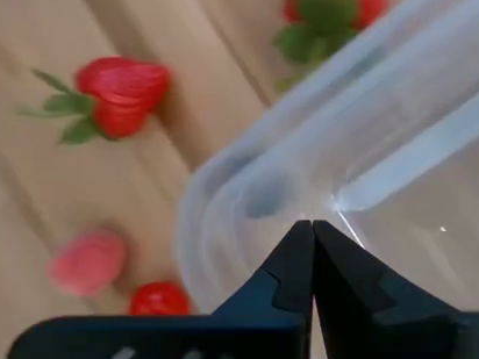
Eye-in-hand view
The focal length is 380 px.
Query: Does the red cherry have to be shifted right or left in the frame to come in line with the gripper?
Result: right
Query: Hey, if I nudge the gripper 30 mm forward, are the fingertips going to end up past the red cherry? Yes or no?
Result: No.
